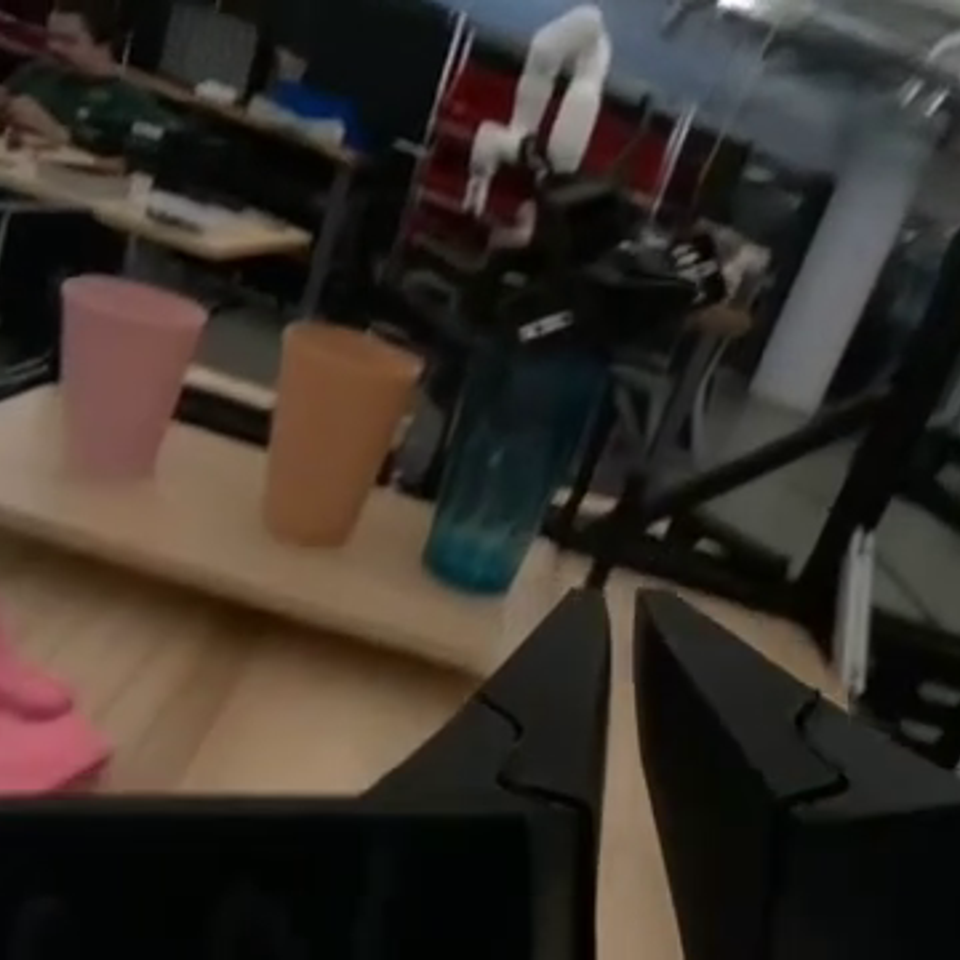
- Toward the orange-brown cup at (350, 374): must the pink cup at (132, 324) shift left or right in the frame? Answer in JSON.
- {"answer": "right"}
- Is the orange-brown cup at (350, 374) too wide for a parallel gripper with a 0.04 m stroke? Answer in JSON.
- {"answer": true}
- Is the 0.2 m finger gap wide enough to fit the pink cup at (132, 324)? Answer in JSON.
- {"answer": true}
